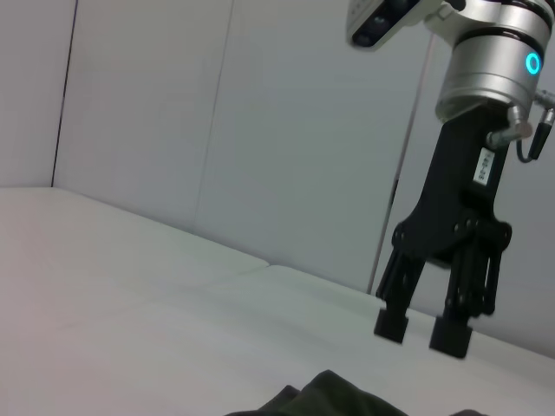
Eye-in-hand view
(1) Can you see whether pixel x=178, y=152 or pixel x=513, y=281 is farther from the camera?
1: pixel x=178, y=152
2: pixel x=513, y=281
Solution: 1
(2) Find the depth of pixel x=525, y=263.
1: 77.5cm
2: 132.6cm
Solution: 1
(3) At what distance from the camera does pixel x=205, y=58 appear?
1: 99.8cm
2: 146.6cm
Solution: 1
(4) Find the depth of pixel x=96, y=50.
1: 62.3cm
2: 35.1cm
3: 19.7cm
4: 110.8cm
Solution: 4
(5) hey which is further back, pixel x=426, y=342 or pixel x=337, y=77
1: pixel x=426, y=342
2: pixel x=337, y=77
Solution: 2
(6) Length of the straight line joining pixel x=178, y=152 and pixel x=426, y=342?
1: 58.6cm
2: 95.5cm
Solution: 1
